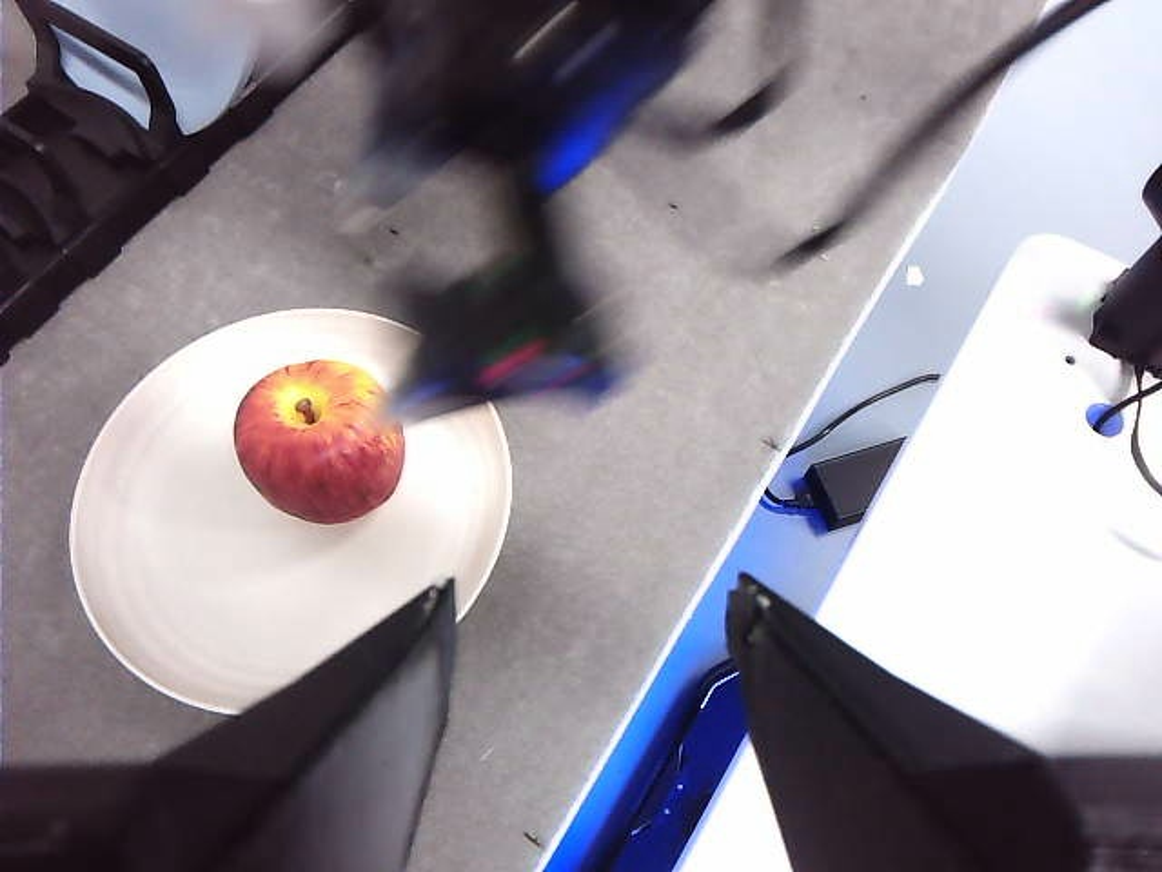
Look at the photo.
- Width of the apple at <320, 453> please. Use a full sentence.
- The span of the apple at <320, 453> from edge to edge is 2.3 inches.
